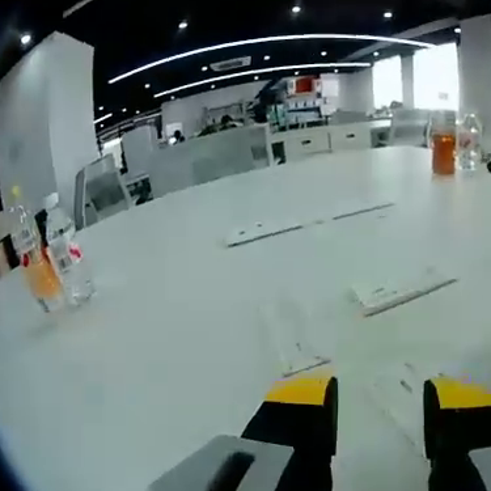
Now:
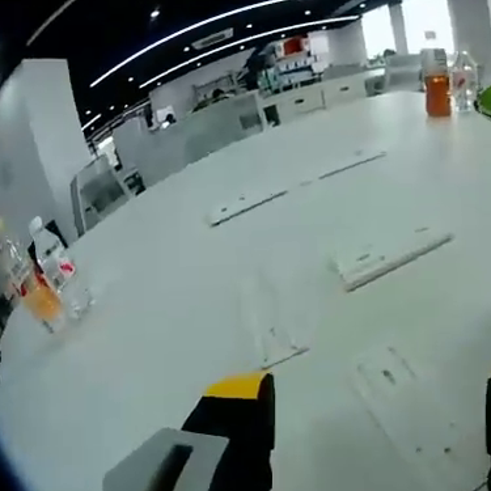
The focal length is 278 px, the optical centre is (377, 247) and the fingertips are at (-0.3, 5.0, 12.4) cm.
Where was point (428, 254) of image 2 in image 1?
[436, 292]
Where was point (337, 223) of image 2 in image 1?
[352, 259]
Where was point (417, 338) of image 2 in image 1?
[427, 360]
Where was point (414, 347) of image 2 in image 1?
[426, 367]
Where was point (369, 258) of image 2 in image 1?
[384, 291]
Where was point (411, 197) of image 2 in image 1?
[420, 244]
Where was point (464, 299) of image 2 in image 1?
[467, 329]
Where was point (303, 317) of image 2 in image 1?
[325, 336]
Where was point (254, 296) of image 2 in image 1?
[274, 315]
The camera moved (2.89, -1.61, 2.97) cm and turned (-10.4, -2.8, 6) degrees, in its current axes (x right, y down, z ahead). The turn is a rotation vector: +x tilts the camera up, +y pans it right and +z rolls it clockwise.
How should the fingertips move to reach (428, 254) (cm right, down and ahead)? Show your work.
Match in image 1: (436, 292)
Lens distortion: too large to triangulate
Estimated depth ≈ 23.1 cm
Right of the camera = (x - centre x) × depth / focal length = (428 - 377) × 23.1 / 278 = 4.2 cm
Down from the camera = (y - centre y) × depth / focal length = (254 - 247) × 23.1 / 278 = 0.6 cm
Offset = (right, down, depth) - fingertips = (4.2, 0.6, 23.1) - (-0.3, 5.0, 12.4) = (4.5, -4.4, 10.7) cm
If I closed now, would that point be between the fingertips? no
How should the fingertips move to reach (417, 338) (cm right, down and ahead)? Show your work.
Match in image 1: (427, 360)
Lens distortion: too large to triangulate
Estimated depth ≈ 17.1 cm
Right of the camera ≈ 2.6 cm
Down from the camera ≈ 5.9 cm
Offset = (right, down, depth) - fingertips = (2.6, 5.9, 17.1) - (-0.3, 5.0, 12.4) = (2.9, 0.9, 4.7) cm
If I closed now, would that point be between the fingertips? no
